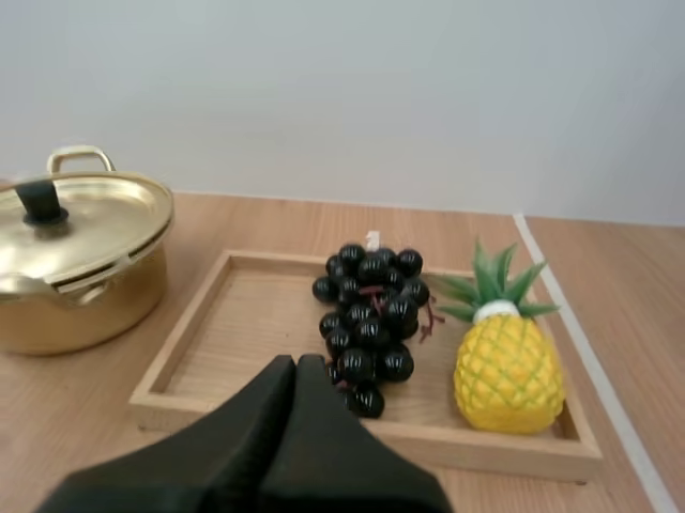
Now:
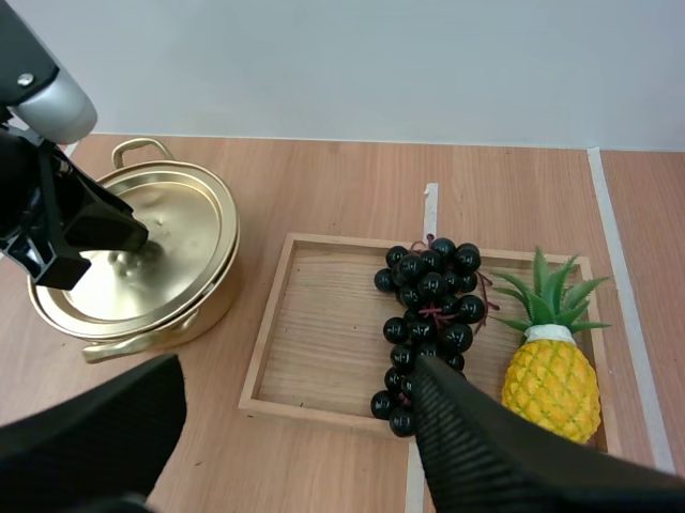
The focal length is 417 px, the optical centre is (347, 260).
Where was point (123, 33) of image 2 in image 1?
[96, 76]
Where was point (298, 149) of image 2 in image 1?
[245, 203]
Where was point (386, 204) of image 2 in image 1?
[329, 244]
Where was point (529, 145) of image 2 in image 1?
[461, 211]
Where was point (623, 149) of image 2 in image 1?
[543, 216]
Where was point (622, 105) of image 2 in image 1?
[535, 171]
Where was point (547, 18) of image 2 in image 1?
[465, 87]
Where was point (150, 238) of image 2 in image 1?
[69, 220]
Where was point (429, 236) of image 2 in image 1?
hidden
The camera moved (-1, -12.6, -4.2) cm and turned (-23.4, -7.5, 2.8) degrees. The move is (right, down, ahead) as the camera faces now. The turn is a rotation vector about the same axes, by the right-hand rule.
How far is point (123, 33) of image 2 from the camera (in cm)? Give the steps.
In image 1: (96, 76)
Lens distortion: small
Without the rotation = (96, 76) rotated by (23.4, 7.5, -2.8) degrees = (86, -143)
Parallax in y = -143 - 33 = -176 px
Pixels from centre = -143 - 260 = -403 px
Depth = (focal length * move down - pixels from centre * move ahead) / parallax = (417 * (-12.6) - (-403) * (-4.2)) / (-176) = (-5254.2 - 1692.6) / (-176) = -6946.8 / (-176) = 39.5 cm
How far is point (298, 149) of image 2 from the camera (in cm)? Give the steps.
In image 1: (245, 203)
Lens distortion: small
Without the rotation = (245, 203) rotated by (23.4, 7.5, -2.8) degrees = (284, 17)
Parallax in y = 17 - 149 = -132 px
Pixels from centre = 17 - 260 = -243 px
Depth = (focal length * move down - pixels from centre * move ahead) / parallax = (417 * (-12.6) - (-243) * (-4.2)) / (-132) = (-5254.2 - 1020.6) / (-132) = -6274.8 / (-132) = 47.5 cm
